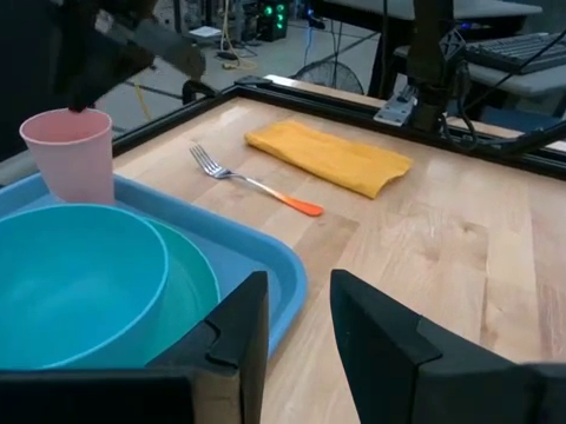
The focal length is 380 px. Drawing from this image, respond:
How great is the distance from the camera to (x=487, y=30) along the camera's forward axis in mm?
1196

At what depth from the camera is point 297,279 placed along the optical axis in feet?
1.134

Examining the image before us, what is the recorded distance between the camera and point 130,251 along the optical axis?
0.954ft

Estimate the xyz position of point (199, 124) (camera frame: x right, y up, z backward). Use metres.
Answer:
(-0.146, 0.154, -0.665)

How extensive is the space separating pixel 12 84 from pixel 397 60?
2176 mm

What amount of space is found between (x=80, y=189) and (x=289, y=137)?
347 mm

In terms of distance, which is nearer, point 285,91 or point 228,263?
point 228,263

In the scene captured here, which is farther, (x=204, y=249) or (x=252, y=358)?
(x=204, y=249)

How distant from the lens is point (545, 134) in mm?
623

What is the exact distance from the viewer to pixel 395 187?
0.549 meters

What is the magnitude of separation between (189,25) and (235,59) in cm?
124.9

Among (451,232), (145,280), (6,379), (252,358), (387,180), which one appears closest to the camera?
(6,379)

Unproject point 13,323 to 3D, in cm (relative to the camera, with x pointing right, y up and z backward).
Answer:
(-19.9, -8.2, -26.7)

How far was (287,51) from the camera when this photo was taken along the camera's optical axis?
15.906 feet

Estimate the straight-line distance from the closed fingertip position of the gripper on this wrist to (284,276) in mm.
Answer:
257

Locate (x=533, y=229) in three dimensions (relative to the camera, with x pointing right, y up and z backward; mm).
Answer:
(317, -22, -500)

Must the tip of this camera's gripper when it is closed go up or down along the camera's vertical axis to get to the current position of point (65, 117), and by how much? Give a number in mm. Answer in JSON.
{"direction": "up", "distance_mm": 119}

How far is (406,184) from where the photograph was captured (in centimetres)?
56.3

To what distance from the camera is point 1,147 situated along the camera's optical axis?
7.074 feet

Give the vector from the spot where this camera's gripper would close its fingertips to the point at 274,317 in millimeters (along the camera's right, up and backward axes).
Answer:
(-11, -69, -214)

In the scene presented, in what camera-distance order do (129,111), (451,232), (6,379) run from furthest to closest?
1. (129,111)
2. (451,232)
3. (6,379)

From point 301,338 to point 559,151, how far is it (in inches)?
23.94

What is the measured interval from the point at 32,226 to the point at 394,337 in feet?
0.970

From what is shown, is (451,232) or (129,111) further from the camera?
(129,111)

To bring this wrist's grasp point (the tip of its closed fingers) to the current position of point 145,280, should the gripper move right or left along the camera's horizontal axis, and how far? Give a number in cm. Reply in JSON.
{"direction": "left", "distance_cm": 10.7}

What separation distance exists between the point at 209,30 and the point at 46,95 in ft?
10.056

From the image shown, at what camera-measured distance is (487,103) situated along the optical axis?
906 mm
